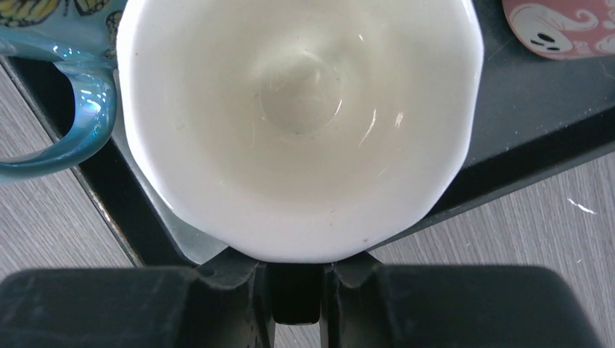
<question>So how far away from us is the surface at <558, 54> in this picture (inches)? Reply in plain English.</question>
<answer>The scene depth at the surface at <558, 54> is 6.4 inches.</answer>
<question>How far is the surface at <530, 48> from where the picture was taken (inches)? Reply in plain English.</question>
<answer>The camera is separated from the surface at <530, 48> by 6.7 inches.</answer>
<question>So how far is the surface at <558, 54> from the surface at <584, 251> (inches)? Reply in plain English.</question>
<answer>In the real scene, the surface at <558, 54> and the surface at <584, 251> are separated by 5.8 inches, point to point.</answer>
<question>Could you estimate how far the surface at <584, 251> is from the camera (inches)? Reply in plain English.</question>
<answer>The camera is separated from the surface at <584, 251> by 8.7 inches.</answer>
